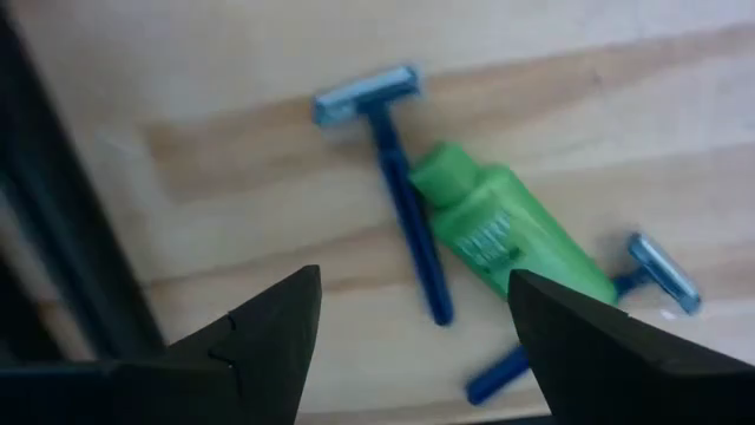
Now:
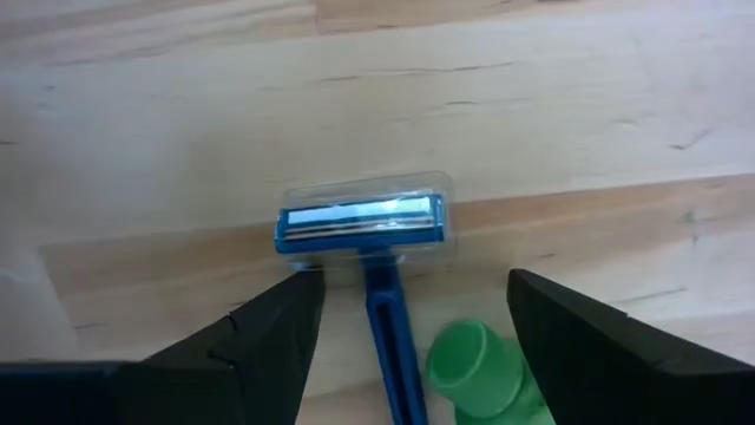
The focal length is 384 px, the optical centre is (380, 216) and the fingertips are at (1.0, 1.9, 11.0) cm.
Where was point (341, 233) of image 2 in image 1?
[353, 98]
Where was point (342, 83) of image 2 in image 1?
out of view
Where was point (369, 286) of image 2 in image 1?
[380, 145]
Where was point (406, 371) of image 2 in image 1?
[413, 208]
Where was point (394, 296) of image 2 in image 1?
[399, 156]
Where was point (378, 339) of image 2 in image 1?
[391, 189]
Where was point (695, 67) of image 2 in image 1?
out of view
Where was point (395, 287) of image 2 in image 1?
[398, 146]
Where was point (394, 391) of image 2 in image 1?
[406, 223]
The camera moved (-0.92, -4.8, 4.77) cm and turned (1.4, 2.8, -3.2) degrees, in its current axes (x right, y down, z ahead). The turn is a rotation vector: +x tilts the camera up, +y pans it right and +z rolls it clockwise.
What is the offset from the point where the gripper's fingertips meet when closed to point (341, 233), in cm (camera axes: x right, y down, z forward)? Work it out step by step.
Same point in image 1: (353, 98)
Lens distortion: small
Without the rotation = (353, 98) rotated by (-1.4, -2.8, 3.2) degrees = (341, 106)
Disparity in y = 106 − 233 = -127 px
Pixels from centre = 106 − 216 = -110 px
Depth = (focal length × move down − pixels from centre × move ahead) / disparity = (384 × (-4.8) − (-110) × 4.77) / (-127) = (-1843.2 − (-524.7)) / (-127) = -1318.5 / (-127) = 10.4 cm
Right of the camera = (x − centre x) × depth / focal length = (341 − 380) × 10.4 / 384 = -1.1 cm
Down from the camera = (y − centre y) × depth / focal length = (233 − 216) × 10.4 / 384 = 0.5 cm
From the fingertips = (right, down, depth) − fingertips = (-1.1, 0.5, 10.4) − (1.0, 1.9, 11.0) = (-2.1, -1.4, -0.6) cm
Between the fingers? maybe
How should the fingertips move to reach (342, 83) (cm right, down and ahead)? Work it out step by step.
Same point in image 1: out of view, so can't triangulate
Estimated depth ≈ 9.3 cm
Right of the camera = (x − centre x) × depth / focal length = (342 − 380) × 9.3 / 384 = -0.9 cm
Down from the camera = (y − centre y) × depth / focal length = (83 − 216) × 9.3 / 384 = -3.2 cm
From the fingertips = (right, down, depth) − fingertips = (-0.9, -3.2, 9.3) − (1.0, 1.9, 11.0) = (-1.9, -5.1, -1.7) cm
Between the fingers? no
